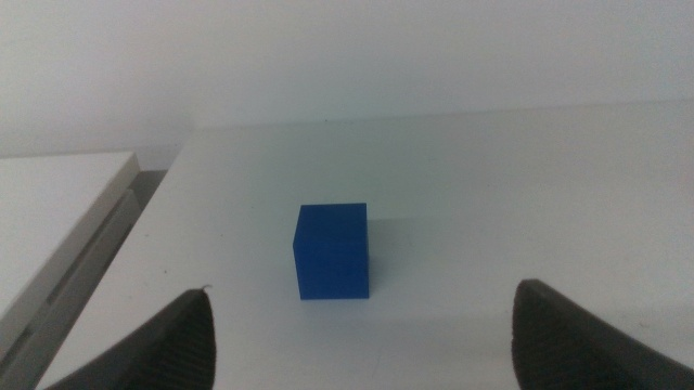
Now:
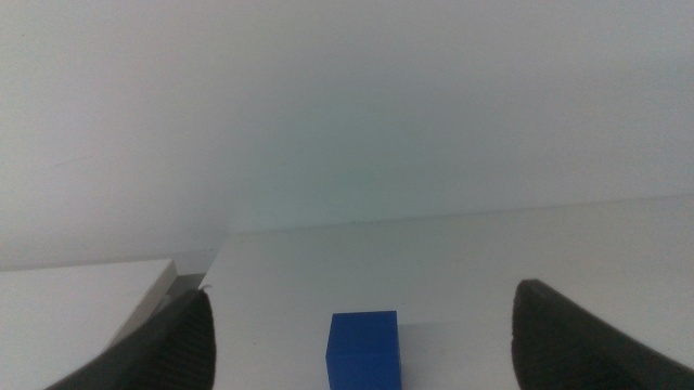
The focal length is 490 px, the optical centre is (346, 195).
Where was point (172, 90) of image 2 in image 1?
out of view
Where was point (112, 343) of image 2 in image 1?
[70, 235]
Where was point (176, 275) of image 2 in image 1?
[138, 170]
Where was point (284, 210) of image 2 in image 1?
[252, 104]
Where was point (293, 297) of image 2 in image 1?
[261, 191]
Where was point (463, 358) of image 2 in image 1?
[432, 250]
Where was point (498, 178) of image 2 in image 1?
[478, 73]
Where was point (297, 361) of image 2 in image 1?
[264, 253]
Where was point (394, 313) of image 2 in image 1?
[364, 206]
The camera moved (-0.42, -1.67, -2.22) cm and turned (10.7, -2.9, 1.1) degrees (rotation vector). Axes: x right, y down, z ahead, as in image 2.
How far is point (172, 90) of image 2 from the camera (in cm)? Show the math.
Match in image 1: out of view, so can't triangulate
Estimated depth ≈ 58.9 cm
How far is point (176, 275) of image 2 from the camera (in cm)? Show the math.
Match in image 1: (138, 170)
Lens distortion: small
Without the rotation = (138, 170) rotated by (-10.7, 2.9, -1.1) degrees = (166, 265)
Parallax in x = 166 − 176 = -10 px
Pixels from centre = 166 − 346 = -180 px
Depth = (focal length × move right − pixels from centre × move ahead) / parallax = (490 × (-0.42) − (-180) × (-2.22)) / (-10) = (-205.8 − 399.6) / (-10) = -605.4 / (-10) = 60.5 cm
